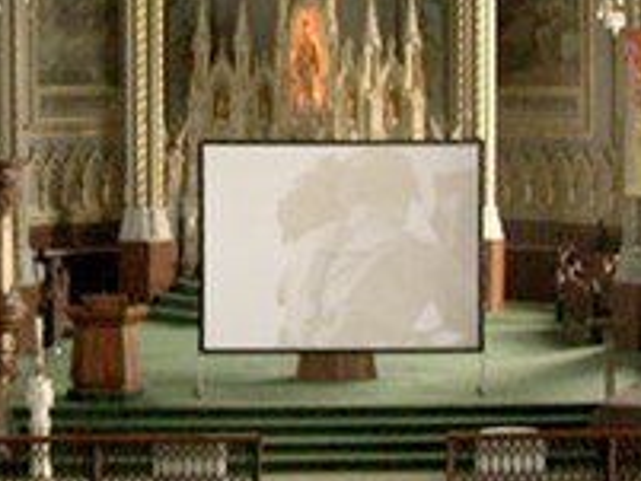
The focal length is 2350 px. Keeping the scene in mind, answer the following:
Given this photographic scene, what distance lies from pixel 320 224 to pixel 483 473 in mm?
3165

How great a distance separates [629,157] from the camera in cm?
2354

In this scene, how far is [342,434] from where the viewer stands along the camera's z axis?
2218cm

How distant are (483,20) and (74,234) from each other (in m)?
6.04

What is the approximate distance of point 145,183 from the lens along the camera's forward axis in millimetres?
30052

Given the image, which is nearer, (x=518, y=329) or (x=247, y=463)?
(x=247, y=463)

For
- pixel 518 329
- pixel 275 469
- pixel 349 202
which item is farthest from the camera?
pixel 518 329

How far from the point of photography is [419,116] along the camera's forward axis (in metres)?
28.8

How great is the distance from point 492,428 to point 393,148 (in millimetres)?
4695

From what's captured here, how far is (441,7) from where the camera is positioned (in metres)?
32.3

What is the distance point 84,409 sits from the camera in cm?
2253

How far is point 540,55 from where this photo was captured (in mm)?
31871

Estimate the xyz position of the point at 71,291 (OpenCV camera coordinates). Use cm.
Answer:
(-324, 66, 3070)

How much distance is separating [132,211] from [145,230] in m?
0.30

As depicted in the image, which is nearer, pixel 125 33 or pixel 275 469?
pixel 275 469

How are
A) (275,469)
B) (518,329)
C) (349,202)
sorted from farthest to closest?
(518,329) → (275,469) → (349,202)

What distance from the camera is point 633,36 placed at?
23224mm

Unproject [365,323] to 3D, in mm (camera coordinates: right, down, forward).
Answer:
(348, 646, 18382)

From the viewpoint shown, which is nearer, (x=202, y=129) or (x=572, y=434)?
(x=572, y=434)

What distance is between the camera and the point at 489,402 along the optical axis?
22.7 m

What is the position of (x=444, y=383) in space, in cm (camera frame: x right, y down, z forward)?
(127, 146, 2403)

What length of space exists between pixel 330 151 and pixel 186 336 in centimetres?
951

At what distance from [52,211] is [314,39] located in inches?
172
